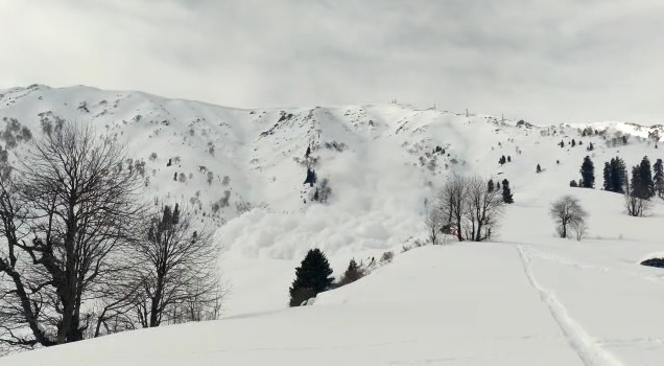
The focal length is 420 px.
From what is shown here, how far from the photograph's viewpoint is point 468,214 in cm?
5981

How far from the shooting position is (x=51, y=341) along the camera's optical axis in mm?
14156

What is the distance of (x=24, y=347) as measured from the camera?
48.4ft

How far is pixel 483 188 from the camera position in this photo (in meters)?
61.8

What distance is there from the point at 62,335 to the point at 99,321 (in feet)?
6.59

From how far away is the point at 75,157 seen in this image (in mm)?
15109

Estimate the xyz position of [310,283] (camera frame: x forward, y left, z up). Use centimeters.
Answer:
(4525, 231, -1087)

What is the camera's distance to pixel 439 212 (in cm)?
5844

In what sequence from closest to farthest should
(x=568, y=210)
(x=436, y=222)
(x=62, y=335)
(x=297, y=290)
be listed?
(x=62, y=335), (x=297, y=290), (x=436, y=222), (x=568, y=210)

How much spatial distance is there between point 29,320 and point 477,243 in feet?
140

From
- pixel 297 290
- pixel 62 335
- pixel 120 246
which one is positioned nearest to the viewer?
pixel 62 335

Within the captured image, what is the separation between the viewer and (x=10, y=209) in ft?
44.0

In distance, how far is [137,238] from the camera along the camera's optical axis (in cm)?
1692

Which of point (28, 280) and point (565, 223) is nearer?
point (28, 280)

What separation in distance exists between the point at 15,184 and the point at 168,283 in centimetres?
1248

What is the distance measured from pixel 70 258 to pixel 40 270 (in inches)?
52.9

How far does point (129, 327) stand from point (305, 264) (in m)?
24.9

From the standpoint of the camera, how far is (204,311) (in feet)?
127

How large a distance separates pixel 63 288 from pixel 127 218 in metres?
3.00

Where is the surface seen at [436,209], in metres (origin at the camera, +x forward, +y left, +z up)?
(59.22, -14.81, -3.76)

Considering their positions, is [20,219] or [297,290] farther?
[297,290]

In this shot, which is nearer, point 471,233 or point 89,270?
point 89,270

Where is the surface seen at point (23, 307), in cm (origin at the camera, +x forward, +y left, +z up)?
(1441, 1059, -428)
